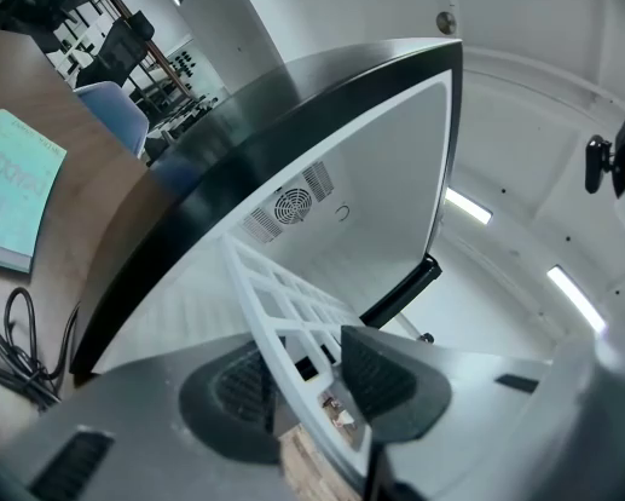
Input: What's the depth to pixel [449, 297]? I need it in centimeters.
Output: 257.4 centimeters
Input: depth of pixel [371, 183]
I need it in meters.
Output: 0.320 meters
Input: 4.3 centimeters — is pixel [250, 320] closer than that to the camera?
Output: nope
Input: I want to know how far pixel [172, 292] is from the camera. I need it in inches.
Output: 10.1 inches
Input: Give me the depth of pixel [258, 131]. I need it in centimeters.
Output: 6.8 centimeters
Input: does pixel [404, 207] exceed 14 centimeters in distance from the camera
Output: yep
